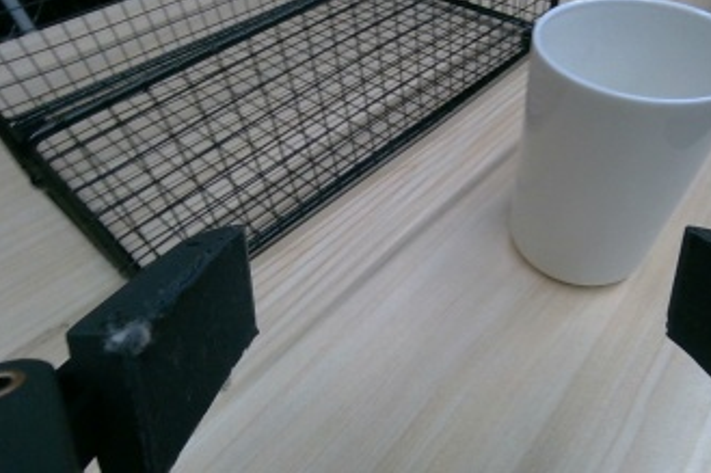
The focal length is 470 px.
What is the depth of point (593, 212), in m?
0.171
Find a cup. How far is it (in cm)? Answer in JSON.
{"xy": [625, 137], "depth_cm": 14.3}
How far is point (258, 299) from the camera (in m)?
0.209
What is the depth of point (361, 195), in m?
0.253
